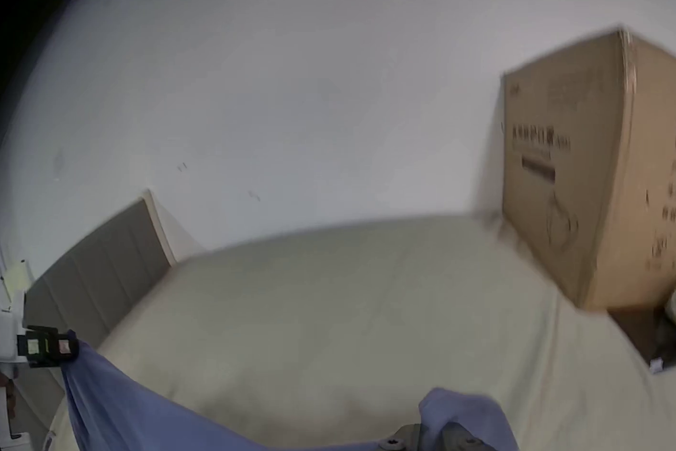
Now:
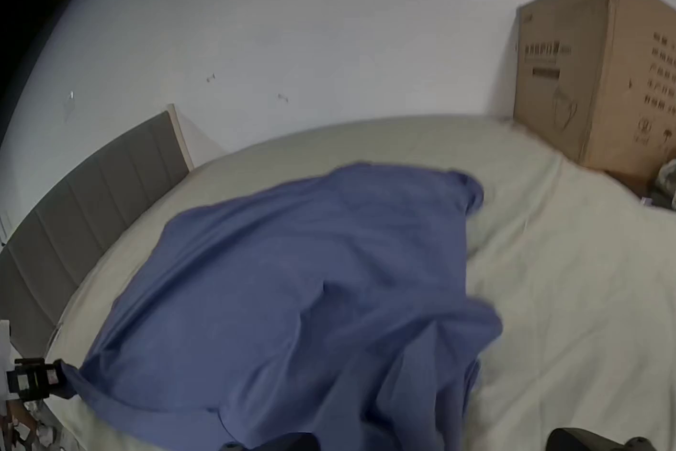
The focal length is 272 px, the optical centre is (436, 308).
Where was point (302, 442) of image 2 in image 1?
on the gripper
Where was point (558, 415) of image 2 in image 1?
out of view
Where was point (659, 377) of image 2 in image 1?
out of view
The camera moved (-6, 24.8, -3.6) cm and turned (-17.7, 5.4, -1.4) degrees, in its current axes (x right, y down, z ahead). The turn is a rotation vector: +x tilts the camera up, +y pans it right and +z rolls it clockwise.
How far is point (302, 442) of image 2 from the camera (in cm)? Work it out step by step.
Same point in image 1: it moves with the camera, so can't triangulate
Depth by eye: about 9.5 cm
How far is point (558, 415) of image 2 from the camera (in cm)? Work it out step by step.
Same point in image 1: out of view, so can't triangulate
Depth by eye: about 16.5 cm
